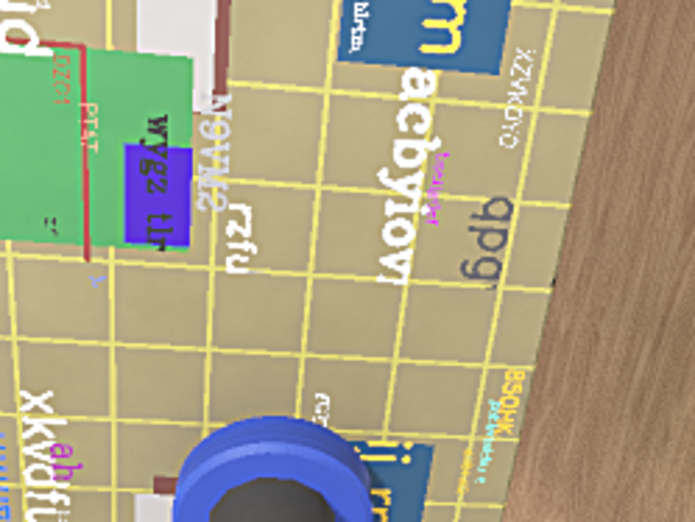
At what distance from the camera does the surface at (99,344) appear?
15.2 inches

At what distance from the camera does the surface at (121,46) appear?
12.6 inches

At what distance from the camera does the surface at (76,389) appear?
15.7 inches

At what distance from the camera does the surface at (302,355) appear?
15.4 inches

At what distance from the camera does the surface at (400,76) appear?
13.0 inches

At what distance from the camera does the surface at (288,280) appear?
14.7 inches

what's the real distance the surface at (99,344) to the surface at (400,76)
6.8 inches

What's the range from the camera to the surface at (314,115)?
13.2 inches

